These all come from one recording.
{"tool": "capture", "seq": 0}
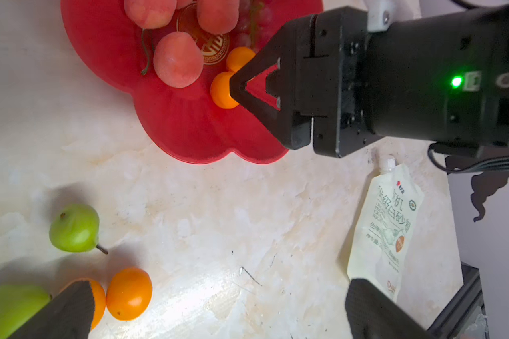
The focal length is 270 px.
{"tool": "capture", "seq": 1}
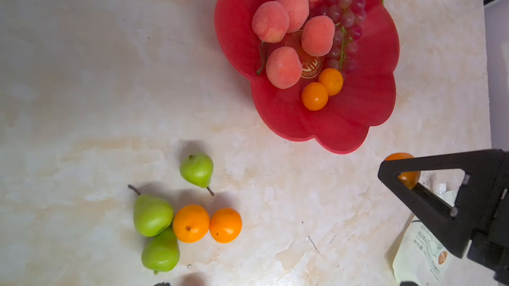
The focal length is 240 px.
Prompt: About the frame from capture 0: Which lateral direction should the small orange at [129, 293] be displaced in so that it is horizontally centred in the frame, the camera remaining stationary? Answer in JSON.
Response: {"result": "right"}

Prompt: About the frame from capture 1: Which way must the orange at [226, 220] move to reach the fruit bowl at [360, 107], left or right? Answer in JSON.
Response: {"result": "right"}

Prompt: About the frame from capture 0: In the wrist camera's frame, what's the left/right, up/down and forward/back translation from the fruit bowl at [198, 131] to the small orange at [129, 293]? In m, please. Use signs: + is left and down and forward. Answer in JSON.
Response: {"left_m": 0.047, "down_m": 0.109, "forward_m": -0.038}

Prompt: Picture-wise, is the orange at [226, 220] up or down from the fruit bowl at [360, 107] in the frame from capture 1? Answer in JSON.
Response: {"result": "down"}

